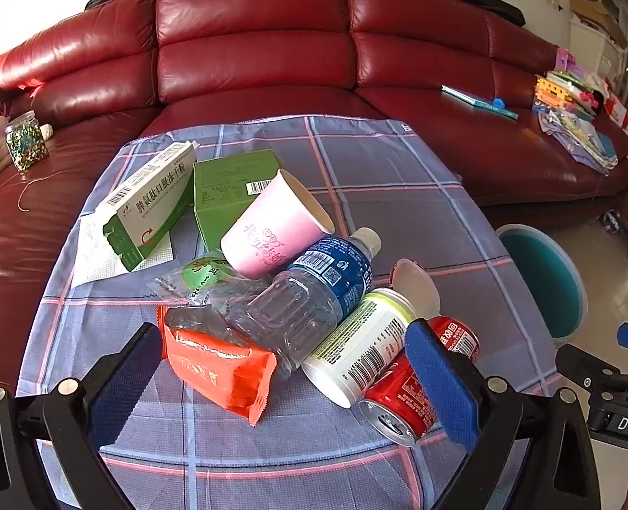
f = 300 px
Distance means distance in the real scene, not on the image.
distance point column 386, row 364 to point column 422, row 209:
23.8 cm
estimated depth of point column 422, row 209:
37.3 cm
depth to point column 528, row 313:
27.1 cm
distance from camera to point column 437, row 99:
88.4 cm
